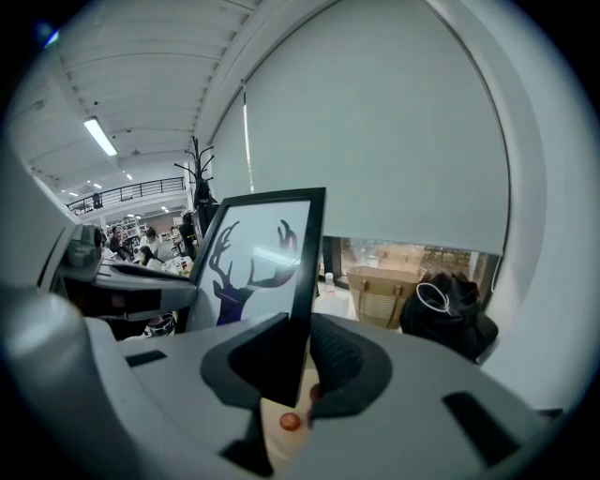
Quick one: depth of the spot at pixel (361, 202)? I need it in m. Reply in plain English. Roughly 0.634 m.
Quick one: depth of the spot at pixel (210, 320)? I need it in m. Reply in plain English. Roughly 0.124 m.
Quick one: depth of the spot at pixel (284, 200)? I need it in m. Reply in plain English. Roughly 0.152 m.
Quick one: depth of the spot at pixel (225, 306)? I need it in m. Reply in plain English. Roughly 0.127 m.
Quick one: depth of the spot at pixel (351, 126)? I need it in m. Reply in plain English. Roughly 0.553 m.
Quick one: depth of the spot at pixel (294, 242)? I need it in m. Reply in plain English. Roughly 0.135 m.
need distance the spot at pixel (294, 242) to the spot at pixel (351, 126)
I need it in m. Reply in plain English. Best guess: 0.742 m.
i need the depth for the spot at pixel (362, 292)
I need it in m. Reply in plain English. Looks like 0.590 m.
